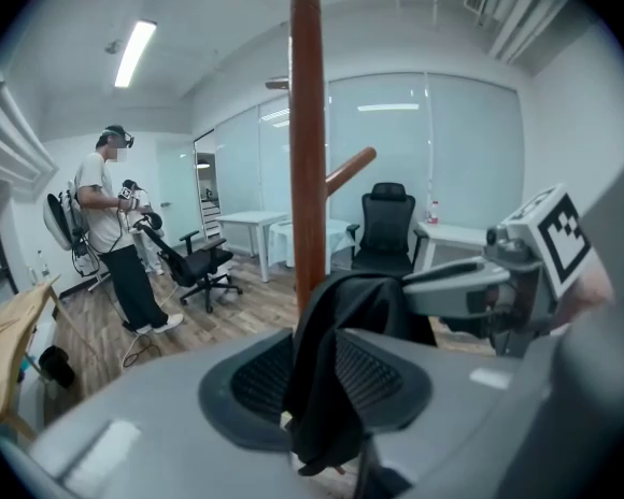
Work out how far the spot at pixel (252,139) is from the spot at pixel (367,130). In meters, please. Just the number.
1.670

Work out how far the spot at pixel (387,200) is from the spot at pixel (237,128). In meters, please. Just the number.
2.575

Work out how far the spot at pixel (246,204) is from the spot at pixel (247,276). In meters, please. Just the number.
1.231

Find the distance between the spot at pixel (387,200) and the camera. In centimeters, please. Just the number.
148.7

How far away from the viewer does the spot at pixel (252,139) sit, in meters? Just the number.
2.106

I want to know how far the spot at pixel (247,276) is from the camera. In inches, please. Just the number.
81.3

